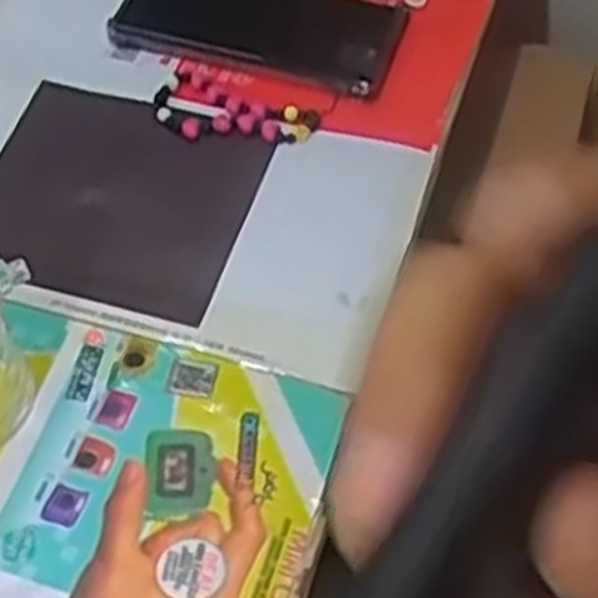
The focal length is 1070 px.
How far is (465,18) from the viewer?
660 millimetres

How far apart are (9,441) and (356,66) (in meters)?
0.308

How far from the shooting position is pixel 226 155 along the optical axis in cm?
58.7

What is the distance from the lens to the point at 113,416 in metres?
0.492

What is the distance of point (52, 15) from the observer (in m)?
0.641

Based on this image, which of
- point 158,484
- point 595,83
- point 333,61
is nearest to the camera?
point 158,484

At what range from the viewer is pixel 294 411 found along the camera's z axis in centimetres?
49.2

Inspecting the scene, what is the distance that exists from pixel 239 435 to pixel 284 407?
0.080 feet

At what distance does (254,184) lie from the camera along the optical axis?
0.576m

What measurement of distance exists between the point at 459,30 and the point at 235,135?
0.525 ft

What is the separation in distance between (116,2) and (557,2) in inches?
17.21

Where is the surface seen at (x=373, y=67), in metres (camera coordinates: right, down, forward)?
(0.043, -0.136, 0.642)

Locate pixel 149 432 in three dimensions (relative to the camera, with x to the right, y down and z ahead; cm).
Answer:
(-6.9, 6.2, 48.8)

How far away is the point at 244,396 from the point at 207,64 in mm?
225

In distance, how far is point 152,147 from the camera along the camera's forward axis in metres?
0.590

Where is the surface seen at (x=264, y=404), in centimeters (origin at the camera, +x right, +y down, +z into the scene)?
(-1.6, 4.9, 49.6)

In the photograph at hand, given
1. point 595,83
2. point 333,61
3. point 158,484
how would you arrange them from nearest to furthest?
point 158,484 < point 333,61 < point 595,83

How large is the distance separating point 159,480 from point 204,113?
228 millimetres

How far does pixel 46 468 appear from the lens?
47.7 cm

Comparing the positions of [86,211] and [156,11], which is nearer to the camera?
[86,211]

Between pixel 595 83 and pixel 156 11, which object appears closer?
pixel 156 11

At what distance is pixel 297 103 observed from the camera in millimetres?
622

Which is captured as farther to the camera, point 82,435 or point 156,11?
point 156,11
